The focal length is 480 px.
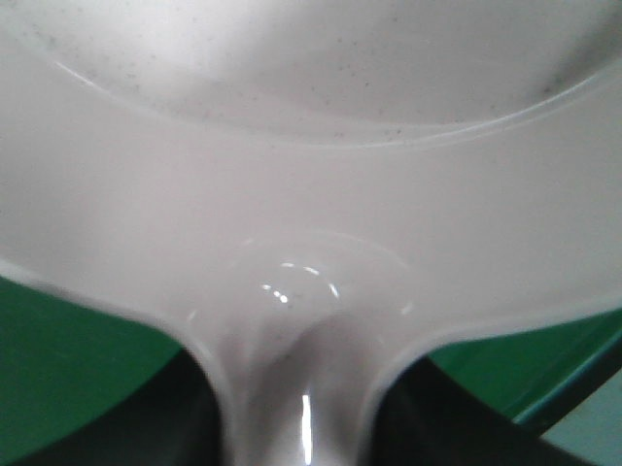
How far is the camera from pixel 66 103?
4.43 inches

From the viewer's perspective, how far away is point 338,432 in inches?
3.38

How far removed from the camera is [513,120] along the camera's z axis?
12.2cm

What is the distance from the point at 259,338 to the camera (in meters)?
0.096

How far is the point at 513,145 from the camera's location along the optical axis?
119 millimetres

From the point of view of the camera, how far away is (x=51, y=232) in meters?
0.103

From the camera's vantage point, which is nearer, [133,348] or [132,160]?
[132,160]

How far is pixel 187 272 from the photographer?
0.349 feet

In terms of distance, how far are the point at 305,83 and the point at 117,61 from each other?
4.5 cm

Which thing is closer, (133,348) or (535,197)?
(535,197)

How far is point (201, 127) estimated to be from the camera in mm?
123

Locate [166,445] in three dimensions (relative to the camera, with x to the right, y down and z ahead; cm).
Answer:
(-1.7, 2.9, 6.1)

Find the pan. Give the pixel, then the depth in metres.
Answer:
(311, 146), 0.125 metres

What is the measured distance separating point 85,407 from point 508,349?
175mm

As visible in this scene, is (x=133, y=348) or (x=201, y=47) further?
(x=133, y=348)

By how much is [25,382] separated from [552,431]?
0.210m

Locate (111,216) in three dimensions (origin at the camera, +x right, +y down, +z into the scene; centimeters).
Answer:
(-4.1, 0.1, 10.6)

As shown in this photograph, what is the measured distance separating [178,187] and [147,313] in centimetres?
3.9
